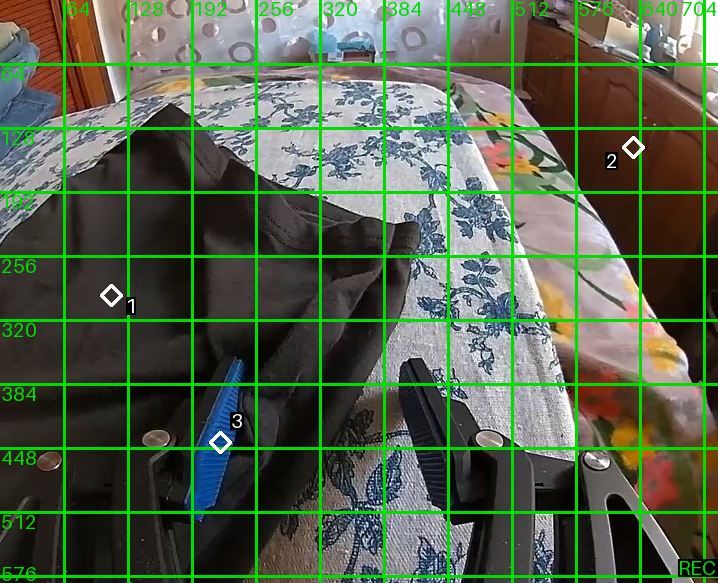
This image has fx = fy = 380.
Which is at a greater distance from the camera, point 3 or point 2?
point 2
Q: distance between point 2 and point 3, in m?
1.452
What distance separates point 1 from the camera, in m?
0.143
